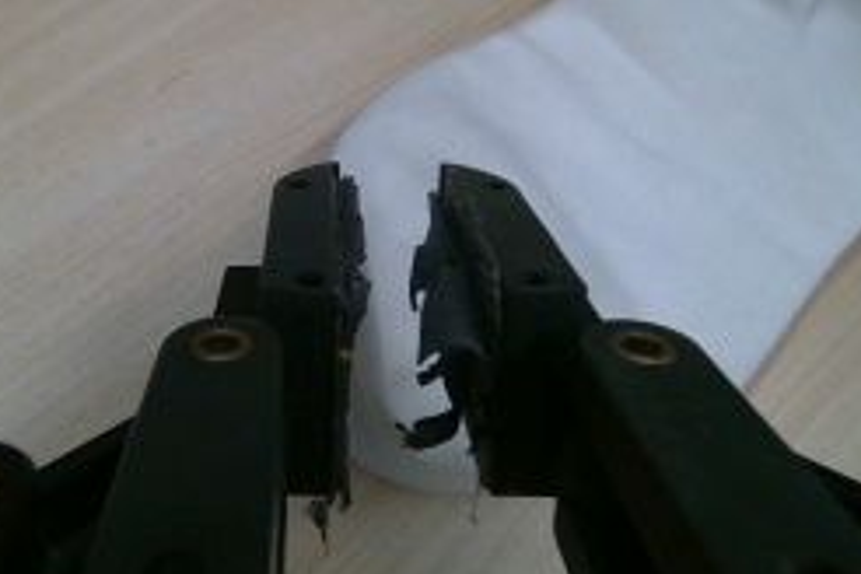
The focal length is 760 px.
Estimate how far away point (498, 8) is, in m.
0.181
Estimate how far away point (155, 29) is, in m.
0.162
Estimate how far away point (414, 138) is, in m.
0.131
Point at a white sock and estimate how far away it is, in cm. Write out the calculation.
Position in the image: (736, 89)
Edge pixels: (530, 19), (768, 348)
Apparent size = sqrt((768 - 530)**2 + (348 - 19)**2) = 406 px
True size ~ 8.3 cm
Depth = focal length * true size / apparent size = 760 * 8.3 / 406 = 15.5 cm
